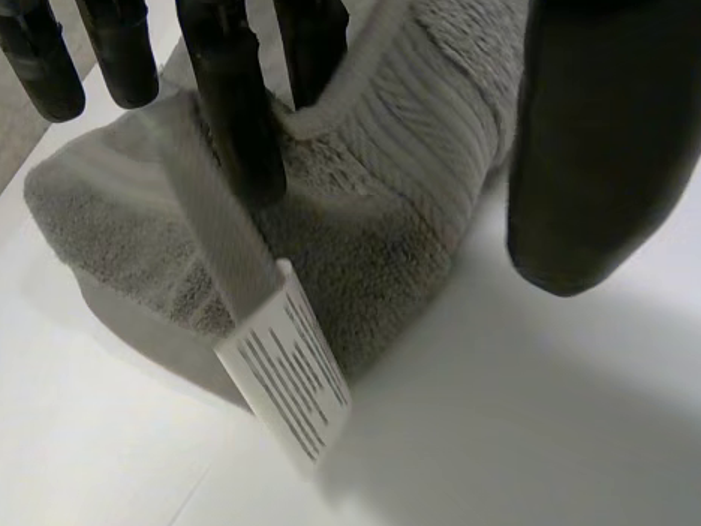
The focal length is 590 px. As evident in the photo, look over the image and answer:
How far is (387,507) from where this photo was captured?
198mm

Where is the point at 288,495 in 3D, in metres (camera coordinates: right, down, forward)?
(-0.024, 0.089, 0.222)

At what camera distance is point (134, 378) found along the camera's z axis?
315 millimetres

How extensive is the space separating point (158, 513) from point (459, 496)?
0.464 feet

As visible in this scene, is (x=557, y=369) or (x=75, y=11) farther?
(x=75, y=11)

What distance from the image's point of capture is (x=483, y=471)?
188 mm

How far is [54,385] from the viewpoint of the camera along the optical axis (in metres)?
0.36

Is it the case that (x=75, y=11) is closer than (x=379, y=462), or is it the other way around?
(x=379, y=462)

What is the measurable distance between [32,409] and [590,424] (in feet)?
1.09

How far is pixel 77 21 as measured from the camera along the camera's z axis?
24.56 inches

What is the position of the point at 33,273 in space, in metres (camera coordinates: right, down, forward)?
(-0.261, 0.009, 0.466)

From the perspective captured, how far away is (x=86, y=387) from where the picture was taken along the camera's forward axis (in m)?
0.34

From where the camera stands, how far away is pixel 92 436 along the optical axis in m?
0.31

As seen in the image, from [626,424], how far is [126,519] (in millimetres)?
215

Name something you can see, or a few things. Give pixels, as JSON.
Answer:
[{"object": "white label", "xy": [285, 378]}]

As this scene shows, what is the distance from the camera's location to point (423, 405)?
21.0 cm

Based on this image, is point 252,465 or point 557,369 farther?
point 252,465

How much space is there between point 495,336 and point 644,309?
4.7 cm
